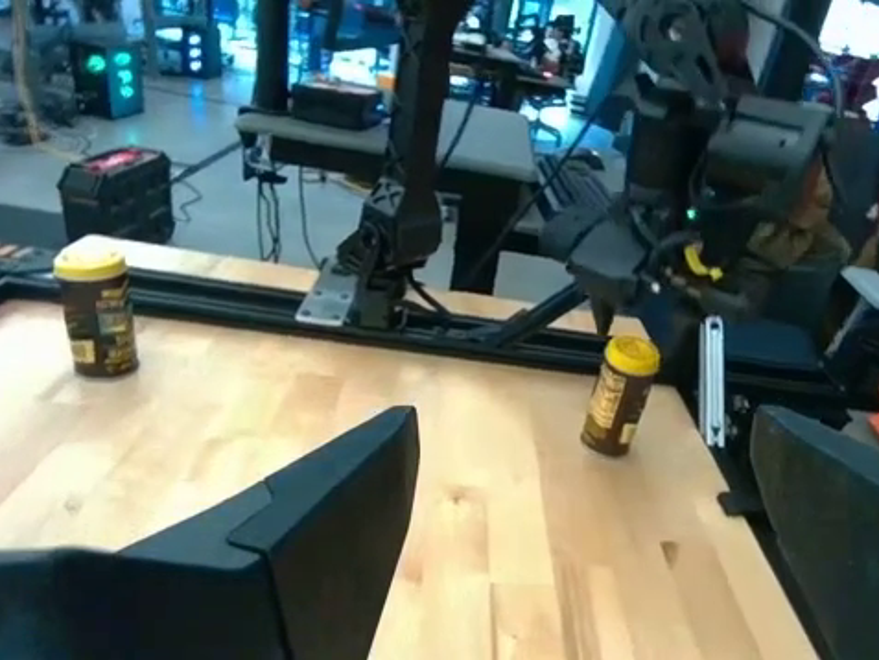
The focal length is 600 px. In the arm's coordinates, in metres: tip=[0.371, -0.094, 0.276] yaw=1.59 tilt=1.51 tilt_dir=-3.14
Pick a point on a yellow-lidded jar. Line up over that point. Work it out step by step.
Yellow-lidded jar: at (627, 375)
Going straight down, the gripper lands: below the picture
Error right in the picture ≈ 0.110 m
Error up in the picture ≈ 0.381 m
Picture right, in the arm's axes = (cos(yaw), sin(yaw)) = (cos(1.59), sin(1.59)) = (-0.019, 1.000)
Picture up, in the arm's axes = (-sin(yaw), cos(yaw)) = (-1.000, -0.019)
Move = error right × picture right + error up × picture up = 0.110 × (-0.019, 1.000) + 0.381 × (-1.000, -0.019) = (-0.383, 0.103) m
Goal = tip + move = (0.371, -0.094) + (-0.383, 0.103) = (-0.012, 0.009) m
Distance to move = √((-0.383)² + 0.103²) = 0.397 m
Lined up to begin with (within 0.02 m)? 0.397 ≥ 0.02, so no
